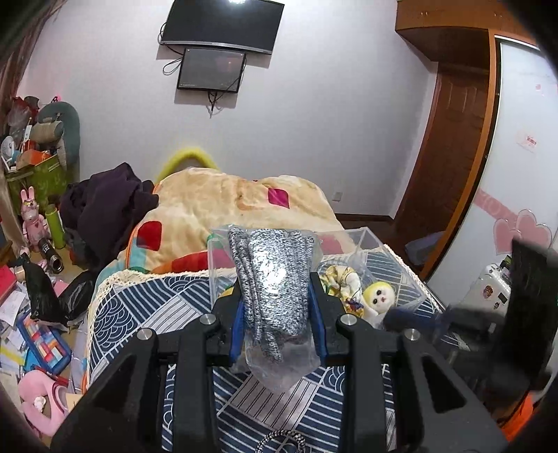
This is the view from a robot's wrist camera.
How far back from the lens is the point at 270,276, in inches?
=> 3.8
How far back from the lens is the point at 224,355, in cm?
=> 6.1
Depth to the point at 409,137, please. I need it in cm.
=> 177.8
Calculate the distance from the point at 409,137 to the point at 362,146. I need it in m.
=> 0.669
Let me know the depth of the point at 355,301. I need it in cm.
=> 21.0
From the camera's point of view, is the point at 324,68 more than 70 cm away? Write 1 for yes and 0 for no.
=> 1
